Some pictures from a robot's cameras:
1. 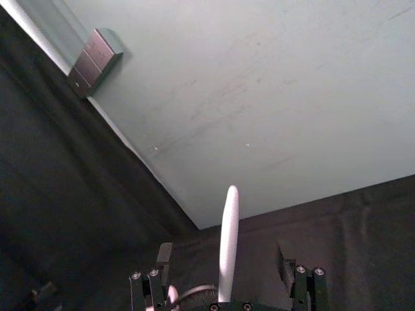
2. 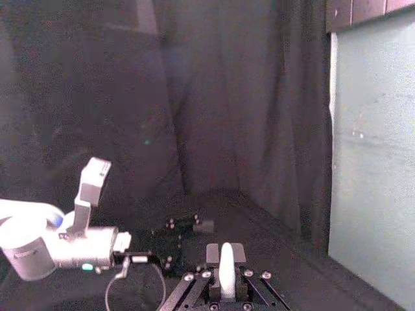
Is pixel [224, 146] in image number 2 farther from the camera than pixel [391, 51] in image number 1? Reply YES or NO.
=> YES.
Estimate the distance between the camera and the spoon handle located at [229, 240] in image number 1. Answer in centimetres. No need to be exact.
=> 16 cm.
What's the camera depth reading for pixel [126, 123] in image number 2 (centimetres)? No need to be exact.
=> 76 cm.
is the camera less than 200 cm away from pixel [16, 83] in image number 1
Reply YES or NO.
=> YES.
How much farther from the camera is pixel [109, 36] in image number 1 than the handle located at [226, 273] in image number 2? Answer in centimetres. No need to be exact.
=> 62 cm.
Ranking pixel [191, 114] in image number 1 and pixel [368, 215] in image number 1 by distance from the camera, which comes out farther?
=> Pixel [191, 114] in image number 1.
